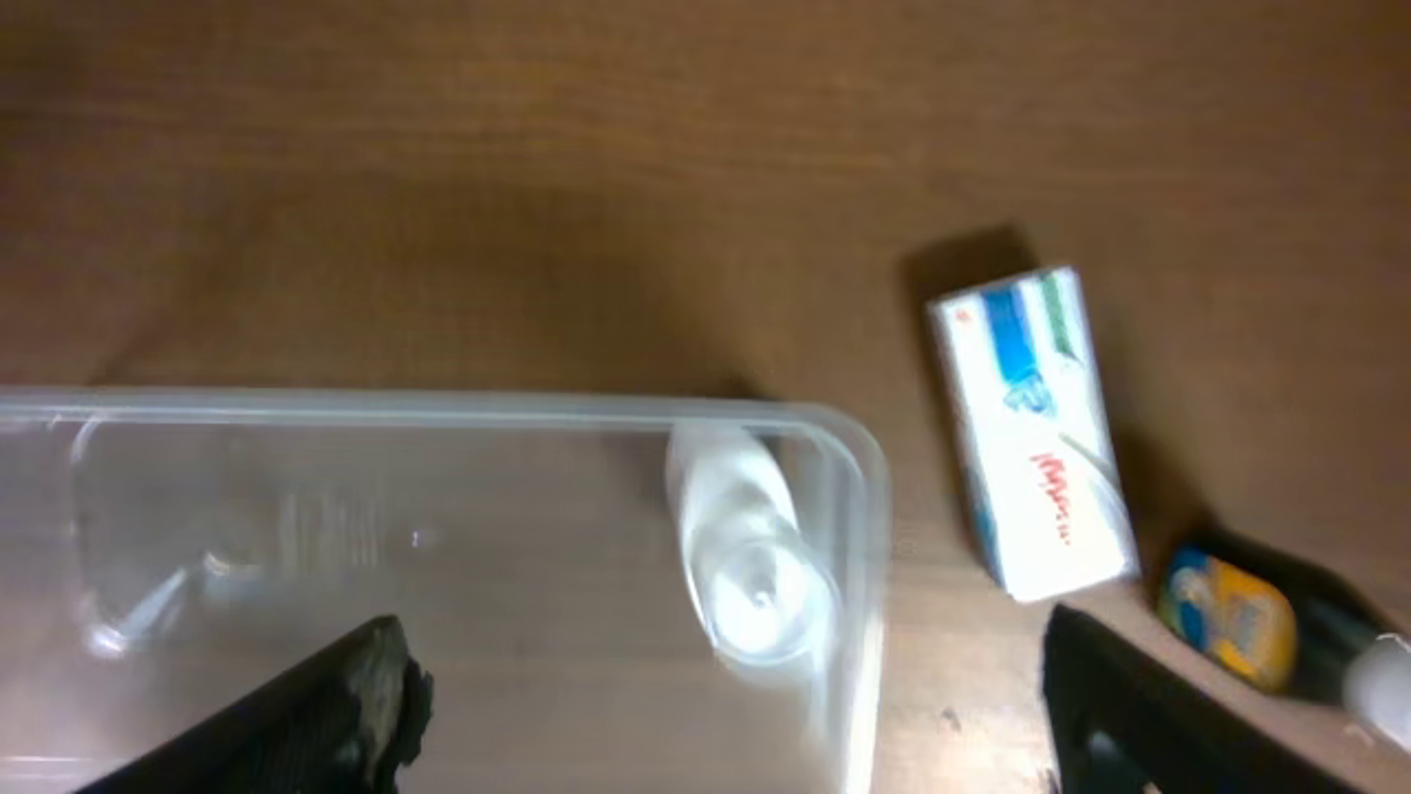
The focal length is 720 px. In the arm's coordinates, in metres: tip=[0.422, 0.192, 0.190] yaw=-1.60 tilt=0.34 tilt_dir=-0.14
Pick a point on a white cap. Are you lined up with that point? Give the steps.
White cap: at (1370, 691)
Going straight down, the gripper lands at: (681, 433)
Gap right in the picture ≈ 0.210 m
Gap up in the picture ≈ -0.066 m
Picture right, in the arm's axes = (cos(yaw), sin(yaw)) = (cos(-1.60), sin(-1.60)) = (-0.029, -1.000)
Picture up, in the arm's axes = (-sin(yaw), cos(yaw)) = (1.000, -0.029)
Move = gap right × picture right + gap up × picture up = 0.210 × (-0.029, -1.000) + (-0.066) × (1.000, -0.029) = (-0.072, -0.208) m
Goal = tip + move = (0.422, 0.192) + (-0.072, -0.208) = (0.350, -0.016) m
Distance to move = √((-0.072)² + (-0.208)²) = 0.220 m
Lined up (within 0.02 m)? 0.220 ≥ 0.02, so no
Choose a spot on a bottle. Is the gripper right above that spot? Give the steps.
Bottle: at (1257, 607)
Going straight down, the gripper lands at: (681, 433)
Gap right in the picture ≈ 0.208 m
Gap up in the picture ≈ -0.055 m
Picture right, in the arm's axes = (cos(yaw), sin(yaw)) = (cos(-1.60), sin(-1.60)) = (-0.029, -1.000)
Picture up, in the arm's axes = (-sin(yaw), cos(yaw)) = (1.000, -0.029)
Move = gap right × picture right + gap up × picture up = 0.208 × (-0.029, -1.000) + (-0.055) × (1.000, -0.029) = (-0.061, -0.206) m
Goal = tip + move = (0.422, 0.192) + (-0.061, -0.206) = (0.361, -0.014) m
Distance to move = √((-0.061)² + (-0.206)²) = 0.215 m
Lined up (within 0.02 m)? 0.215 ≥ 0.02, so no
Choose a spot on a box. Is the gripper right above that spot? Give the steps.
Box: at (1010, 327)
Going straight down, the gripper lands at: (681, 433)
Gap right in the picture ≈ 0.123 m
Gap up in the picture ≈ 0.045 m
Picture right, in the arm's axes = (cos(yaw), sin(yaw)) = (cos(-1.60), sin(-1.60)) = (-0.029, -1.000)
Picture up, in the arm's axes = (-sin(yaw), cos(yaw)) = (1.000, -0.029)
Move = gap right × picture right + gap up × picture up = 0.123 × (-0.029, -1.000) + 0.045 × (1.000, -0.029) = (0.041, -0.124) m
Goal = tip + move = (0.422, 0.192) + (0.041, -0.124) = (0.463, 0.068) m
Distance to move = √(0.041² + (-0.124)²) = 0.131 m
Lined up (within 0.02 m)? 0.131 ≥ 0.02, so no
